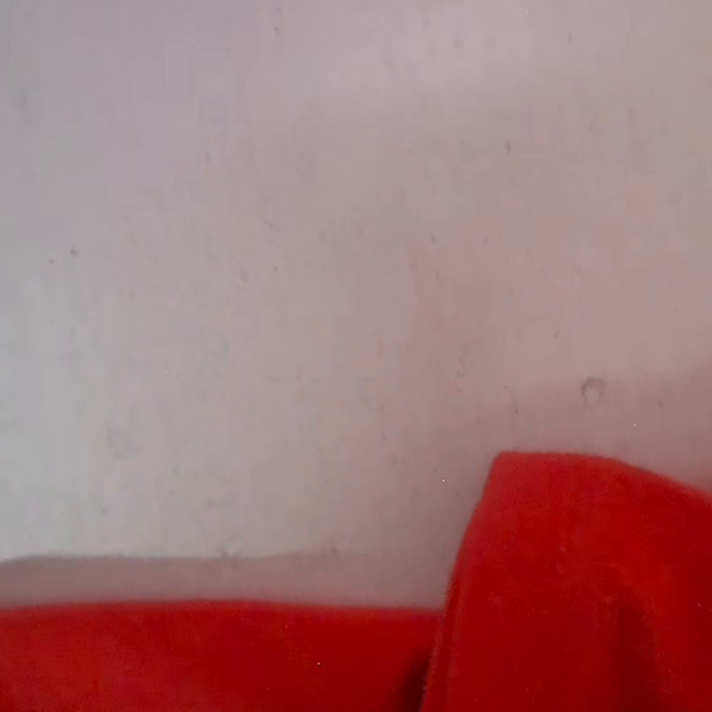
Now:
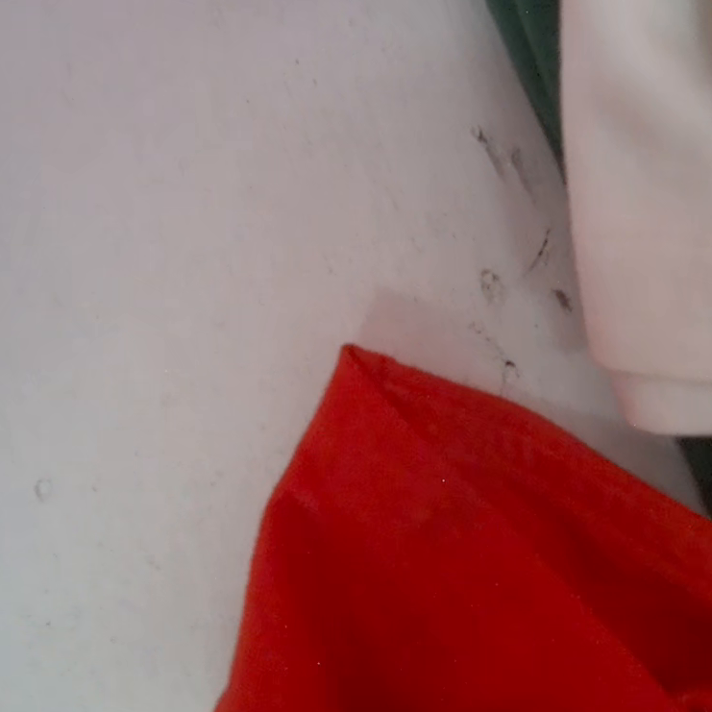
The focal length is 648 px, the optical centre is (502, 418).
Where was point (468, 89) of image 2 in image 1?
out of view
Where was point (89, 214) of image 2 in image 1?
[700, 35]
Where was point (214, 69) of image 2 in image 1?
out of view
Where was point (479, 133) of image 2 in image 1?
out of view
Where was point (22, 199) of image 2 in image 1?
out of view
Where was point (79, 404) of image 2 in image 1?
[651, 281]
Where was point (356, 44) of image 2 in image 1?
out of view
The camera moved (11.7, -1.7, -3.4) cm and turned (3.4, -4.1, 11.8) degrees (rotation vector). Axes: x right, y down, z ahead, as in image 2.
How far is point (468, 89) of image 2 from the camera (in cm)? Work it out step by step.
Match in image 1: out of view, so can't triangulate
Estimated depth ≈ 13.4 cm
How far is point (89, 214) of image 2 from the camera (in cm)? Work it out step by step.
Match in image 1: (700, 35)
Lens distortion: small, but non-square pixels can throw off triangulation
Estimated depth ≈ 14.0 cm
